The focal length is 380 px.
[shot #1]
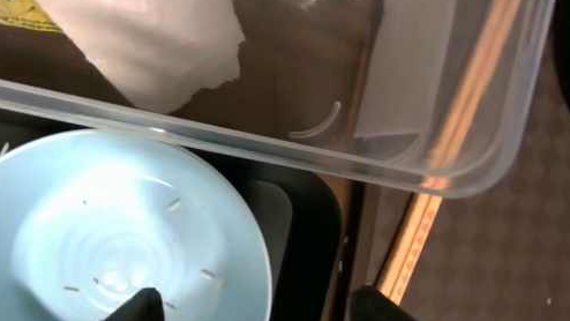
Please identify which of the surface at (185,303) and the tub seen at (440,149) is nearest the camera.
the tub seen at (440,149)
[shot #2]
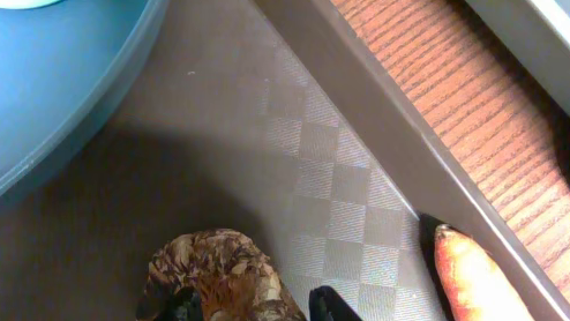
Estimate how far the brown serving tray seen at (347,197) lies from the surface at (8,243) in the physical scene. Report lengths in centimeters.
approx. 10.8 centimeters
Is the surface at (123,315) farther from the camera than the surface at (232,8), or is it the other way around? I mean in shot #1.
the surface at (232,8)
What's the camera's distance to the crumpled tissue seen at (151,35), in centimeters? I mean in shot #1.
approx. 15.3 centimeters
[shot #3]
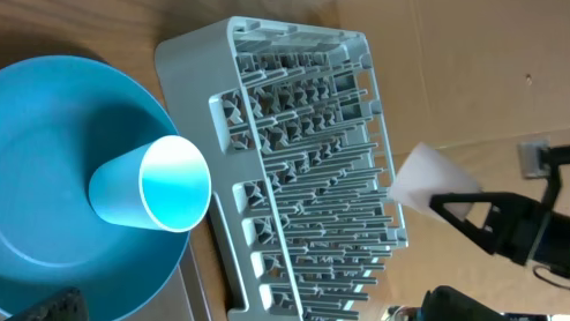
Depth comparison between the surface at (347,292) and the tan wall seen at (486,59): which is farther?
the tan wall seen at (486,59)
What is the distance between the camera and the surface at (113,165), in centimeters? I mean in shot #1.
approx. 15.5 centimeters
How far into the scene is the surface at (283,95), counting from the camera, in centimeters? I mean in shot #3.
approx. 60.7 centimeters
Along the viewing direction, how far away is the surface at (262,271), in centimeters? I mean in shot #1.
approx. 15.7 centimeters
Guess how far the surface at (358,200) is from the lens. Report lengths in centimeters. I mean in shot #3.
approx. 80.5 centimeters
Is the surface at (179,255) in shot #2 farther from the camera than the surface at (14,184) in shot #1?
no
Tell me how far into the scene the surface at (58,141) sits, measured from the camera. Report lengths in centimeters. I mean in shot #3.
approx. 29.6 centimeters
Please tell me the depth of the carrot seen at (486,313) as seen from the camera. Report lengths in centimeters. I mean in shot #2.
approx. 10.9 centimeters
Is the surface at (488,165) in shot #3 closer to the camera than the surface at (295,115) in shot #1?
no
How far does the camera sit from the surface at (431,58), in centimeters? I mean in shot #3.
approx. 87.4 centimeters
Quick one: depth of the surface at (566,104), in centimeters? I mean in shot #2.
approx. 13.8 centimeters
